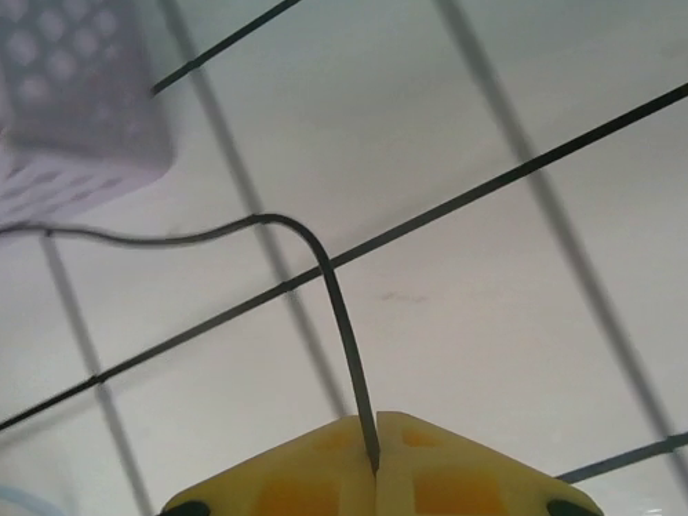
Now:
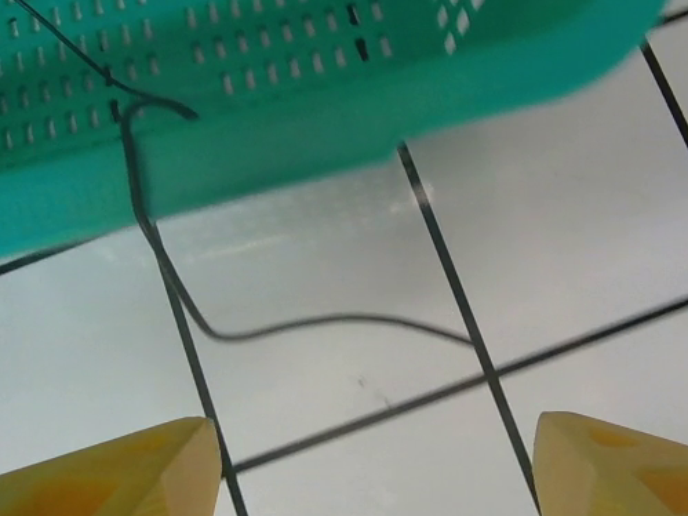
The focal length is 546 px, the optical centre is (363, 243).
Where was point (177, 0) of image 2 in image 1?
out of view
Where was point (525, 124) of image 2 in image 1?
out of view
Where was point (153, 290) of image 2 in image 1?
[424, 0]
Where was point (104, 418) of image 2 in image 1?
[391, 135]
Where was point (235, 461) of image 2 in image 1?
[536, 155]
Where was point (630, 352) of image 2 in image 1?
out of view
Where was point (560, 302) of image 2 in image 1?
out of view
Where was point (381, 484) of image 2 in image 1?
out of view
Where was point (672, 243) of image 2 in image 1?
out of view
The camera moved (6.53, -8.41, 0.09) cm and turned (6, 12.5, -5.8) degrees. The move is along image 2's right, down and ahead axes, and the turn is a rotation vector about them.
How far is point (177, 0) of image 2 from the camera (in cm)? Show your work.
Same point in image 1: out of view, so can't triangulate
Depth: about 21.6 cm
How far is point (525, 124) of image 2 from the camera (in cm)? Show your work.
Same point in image 1: out of view, so can't triangulate
Depth: about 20.5 cm
